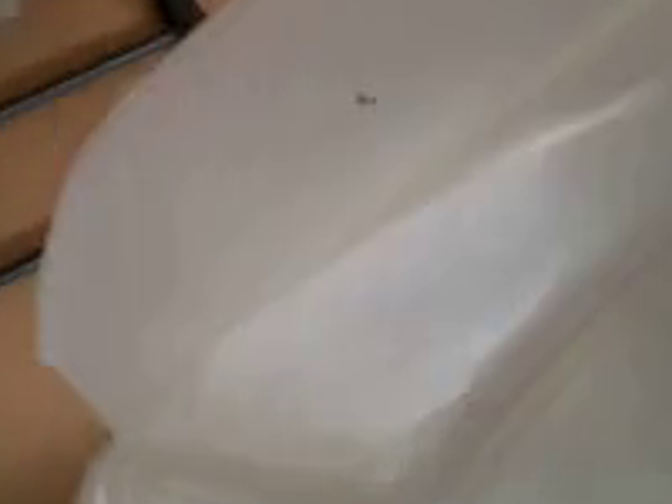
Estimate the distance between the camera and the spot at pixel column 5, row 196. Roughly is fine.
45 in

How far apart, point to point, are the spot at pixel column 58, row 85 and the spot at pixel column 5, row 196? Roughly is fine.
5 in

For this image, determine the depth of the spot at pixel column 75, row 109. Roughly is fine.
46 in

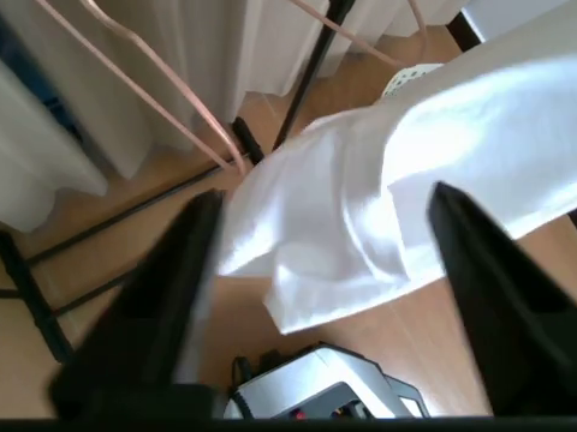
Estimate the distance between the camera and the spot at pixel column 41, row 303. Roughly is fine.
42 in

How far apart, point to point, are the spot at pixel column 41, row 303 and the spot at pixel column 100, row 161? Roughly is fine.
16 in

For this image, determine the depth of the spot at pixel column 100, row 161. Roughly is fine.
41 in

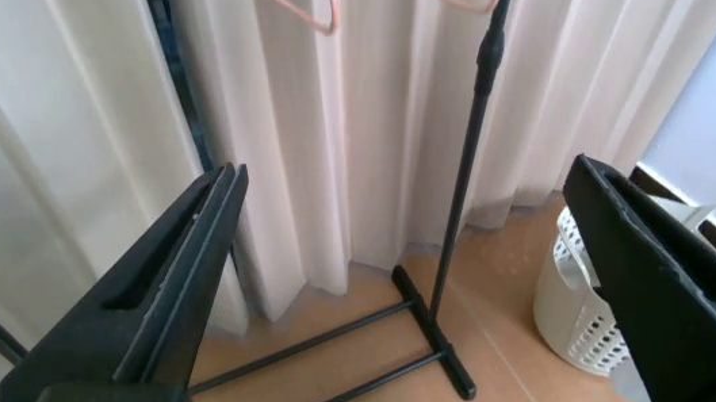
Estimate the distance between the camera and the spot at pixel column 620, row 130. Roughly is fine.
53 in

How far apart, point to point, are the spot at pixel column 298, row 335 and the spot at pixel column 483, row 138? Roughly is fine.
28 in

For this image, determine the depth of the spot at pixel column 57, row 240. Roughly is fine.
32 in

